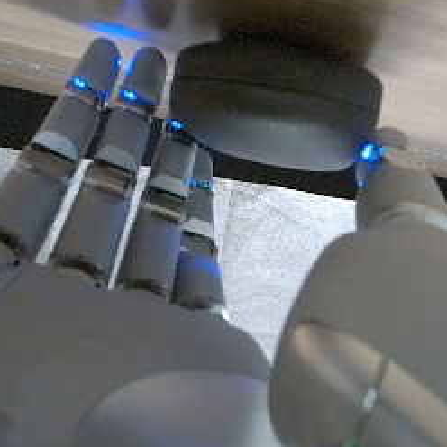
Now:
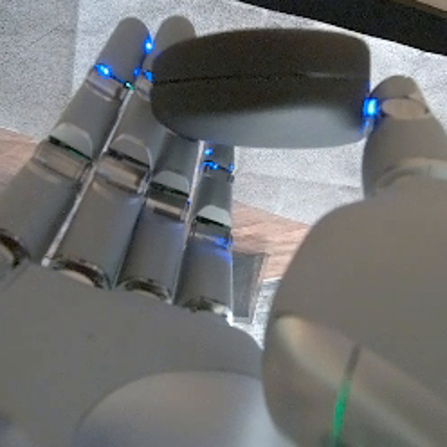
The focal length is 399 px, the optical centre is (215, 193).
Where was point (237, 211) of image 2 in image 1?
hidden
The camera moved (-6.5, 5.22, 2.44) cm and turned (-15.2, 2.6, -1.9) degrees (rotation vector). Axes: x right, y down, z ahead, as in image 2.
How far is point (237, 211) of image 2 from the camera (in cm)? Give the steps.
Match in image 1: hidden, so can't triangulate
Depth by eye ≈ 58.1 cm
